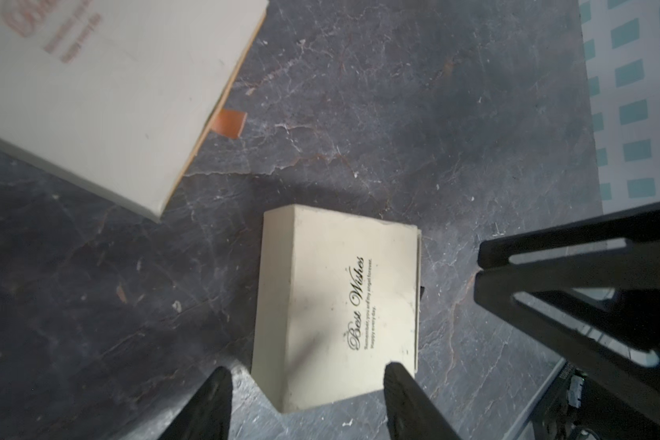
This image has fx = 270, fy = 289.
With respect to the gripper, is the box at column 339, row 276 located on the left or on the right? Hmm, right.
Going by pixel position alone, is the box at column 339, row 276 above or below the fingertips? In the camera image, the box at column 339, row 276 is above the fingertips.
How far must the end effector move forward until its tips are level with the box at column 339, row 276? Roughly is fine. The box at column 339, row 276: 0.04 meters.
